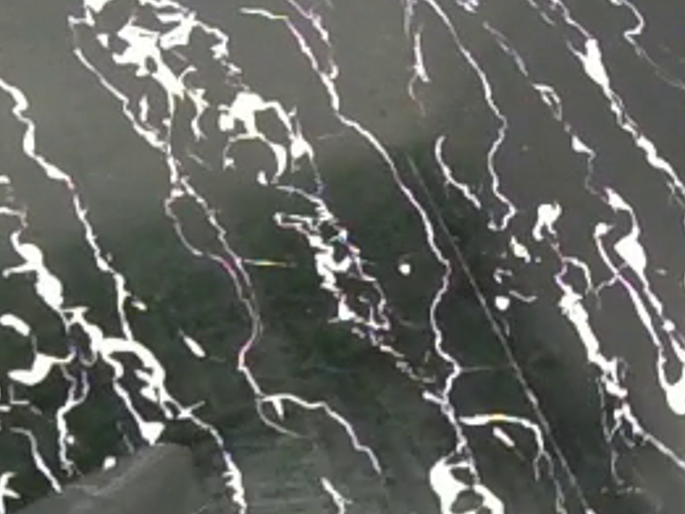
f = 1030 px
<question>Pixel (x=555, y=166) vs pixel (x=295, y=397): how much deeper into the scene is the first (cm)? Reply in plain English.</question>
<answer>Pixel (x=555, y=166) is 7.8 cm farther back.</answer>
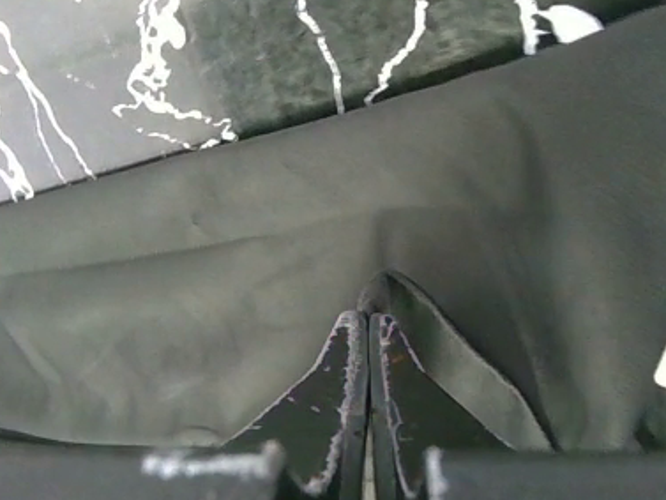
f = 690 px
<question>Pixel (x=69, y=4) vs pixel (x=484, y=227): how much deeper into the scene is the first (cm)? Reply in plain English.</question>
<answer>Pixel (x=69, y=4) is 4.7 cm farther back.</answer>
